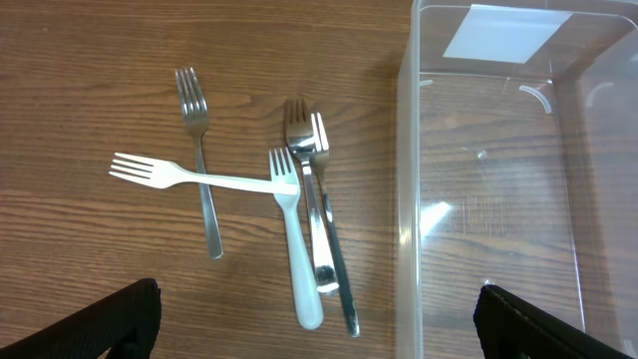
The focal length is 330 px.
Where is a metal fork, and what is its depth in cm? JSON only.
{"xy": [300, 135], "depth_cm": 30.9}
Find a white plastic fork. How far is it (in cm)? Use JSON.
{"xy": [158, 174], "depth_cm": 30.5}
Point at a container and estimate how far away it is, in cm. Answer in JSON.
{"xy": [516, 98], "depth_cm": 32.9}
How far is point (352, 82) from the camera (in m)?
0.333
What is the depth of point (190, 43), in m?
0.344
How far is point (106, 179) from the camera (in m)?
0.308
